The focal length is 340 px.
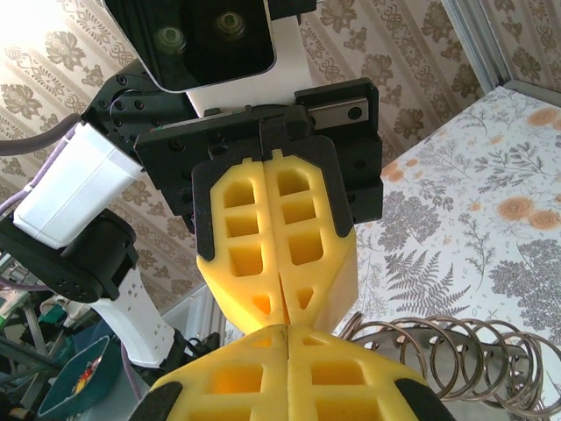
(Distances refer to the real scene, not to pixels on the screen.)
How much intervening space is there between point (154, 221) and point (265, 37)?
785 mm

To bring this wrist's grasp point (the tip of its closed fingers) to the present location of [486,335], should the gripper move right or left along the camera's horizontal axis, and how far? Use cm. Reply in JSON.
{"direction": "right", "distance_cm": 22.4}

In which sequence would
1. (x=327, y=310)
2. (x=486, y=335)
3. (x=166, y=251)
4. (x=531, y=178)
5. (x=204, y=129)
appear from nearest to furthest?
(x=327, y=310) → (x=204, y=129) → (x=486, y=335) → (x=531, y=178) → (x=166, y=251)

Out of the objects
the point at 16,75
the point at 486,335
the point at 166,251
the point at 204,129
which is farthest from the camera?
the point at 166,251

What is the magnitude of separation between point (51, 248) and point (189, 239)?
51.3 cm

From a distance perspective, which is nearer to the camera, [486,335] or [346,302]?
[346,302]

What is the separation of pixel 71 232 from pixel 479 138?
621mm

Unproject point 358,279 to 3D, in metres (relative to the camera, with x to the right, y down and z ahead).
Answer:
(0.124, 0.112, 0.558)

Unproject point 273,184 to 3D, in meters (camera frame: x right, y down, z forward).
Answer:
(-0.003, -0.009, 0.116)

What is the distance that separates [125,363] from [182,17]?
1.891 ft

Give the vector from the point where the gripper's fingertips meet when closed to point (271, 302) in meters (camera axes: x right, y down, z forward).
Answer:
(-0.005, -0.009, 0.006)

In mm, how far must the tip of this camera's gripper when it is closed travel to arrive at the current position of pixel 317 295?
15

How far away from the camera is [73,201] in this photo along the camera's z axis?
0.302 m

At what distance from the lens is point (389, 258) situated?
54.3 centimetres

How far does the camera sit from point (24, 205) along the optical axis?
0.315 meters

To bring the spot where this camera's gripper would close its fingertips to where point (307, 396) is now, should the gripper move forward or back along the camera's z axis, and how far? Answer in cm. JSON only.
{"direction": "back", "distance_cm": 3.4}

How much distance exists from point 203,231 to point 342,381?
0.062m

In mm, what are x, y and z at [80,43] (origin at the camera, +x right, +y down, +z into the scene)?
(-369, -303, 615)

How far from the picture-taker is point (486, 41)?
0.635 metres

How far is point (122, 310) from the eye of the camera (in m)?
0.434

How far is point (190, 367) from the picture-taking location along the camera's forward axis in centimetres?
6.9

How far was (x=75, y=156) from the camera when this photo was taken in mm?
276

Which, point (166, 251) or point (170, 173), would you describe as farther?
point (166, 251)

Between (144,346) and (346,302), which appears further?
(144,346)

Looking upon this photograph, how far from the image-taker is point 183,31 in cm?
10.0

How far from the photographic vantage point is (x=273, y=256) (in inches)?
4.12

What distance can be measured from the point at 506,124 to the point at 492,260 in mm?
273
